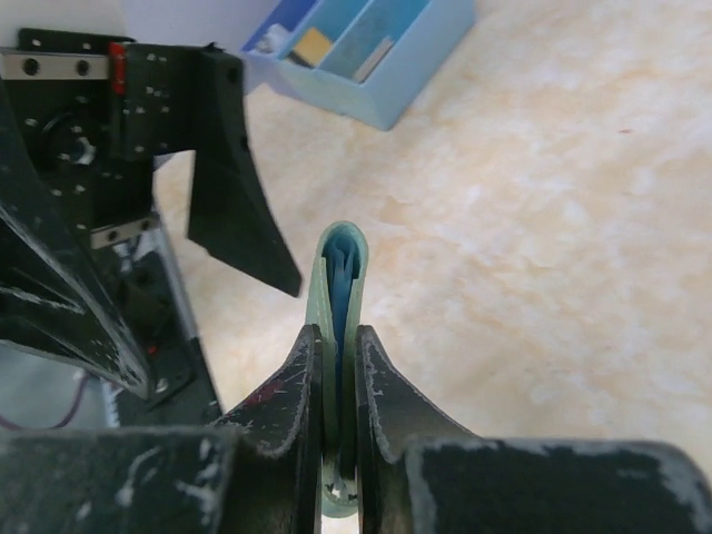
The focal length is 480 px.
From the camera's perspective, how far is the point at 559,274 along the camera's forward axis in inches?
14.79

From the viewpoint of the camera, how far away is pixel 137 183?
0.24 metres

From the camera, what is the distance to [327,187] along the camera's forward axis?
525 millimetres

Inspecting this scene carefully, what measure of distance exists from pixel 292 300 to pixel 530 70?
0.33 metres

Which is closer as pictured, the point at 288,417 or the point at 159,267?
the point at 288,417

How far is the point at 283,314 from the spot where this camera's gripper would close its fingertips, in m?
0.34

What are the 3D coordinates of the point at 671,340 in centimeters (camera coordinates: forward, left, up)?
(32.3, -21.4, -5.0)

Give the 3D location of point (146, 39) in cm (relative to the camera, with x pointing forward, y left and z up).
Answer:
(61.3, 26.8, 29.1)

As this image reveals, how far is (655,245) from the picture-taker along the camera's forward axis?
1.160ft

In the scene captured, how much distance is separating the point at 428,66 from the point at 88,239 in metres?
0.41

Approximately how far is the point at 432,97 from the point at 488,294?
0.24 metres

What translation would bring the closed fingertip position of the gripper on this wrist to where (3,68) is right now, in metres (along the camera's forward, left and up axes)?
(0.015, 0.117, 0.090)

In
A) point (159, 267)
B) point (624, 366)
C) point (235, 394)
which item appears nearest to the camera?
point (624, 366)

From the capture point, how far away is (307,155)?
562 millimetres

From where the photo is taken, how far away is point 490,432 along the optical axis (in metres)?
0.35

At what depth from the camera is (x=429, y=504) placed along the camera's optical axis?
31mm

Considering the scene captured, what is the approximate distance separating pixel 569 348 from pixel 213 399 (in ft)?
1.06

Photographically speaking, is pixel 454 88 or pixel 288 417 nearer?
pixel 288 417

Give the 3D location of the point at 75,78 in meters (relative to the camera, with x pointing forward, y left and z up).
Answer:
(0.186, 0.109, 0.073)

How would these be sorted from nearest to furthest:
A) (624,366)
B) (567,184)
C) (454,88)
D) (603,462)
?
(603,462) → (624,366) → (567,184) → (454,88)

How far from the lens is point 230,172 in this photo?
23.6cm

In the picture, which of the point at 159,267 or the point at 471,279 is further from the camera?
the point at 159,267

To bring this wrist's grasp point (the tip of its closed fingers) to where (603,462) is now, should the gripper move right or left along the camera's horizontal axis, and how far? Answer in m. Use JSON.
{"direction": "right", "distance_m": 0.021}

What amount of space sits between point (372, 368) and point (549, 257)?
0.32m

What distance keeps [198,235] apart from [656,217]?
33.1cm

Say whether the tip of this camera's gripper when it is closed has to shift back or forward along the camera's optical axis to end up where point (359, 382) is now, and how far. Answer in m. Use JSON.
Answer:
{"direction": "back", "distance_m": 0.050}

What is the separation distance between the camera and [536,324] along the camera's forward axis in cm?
36.7
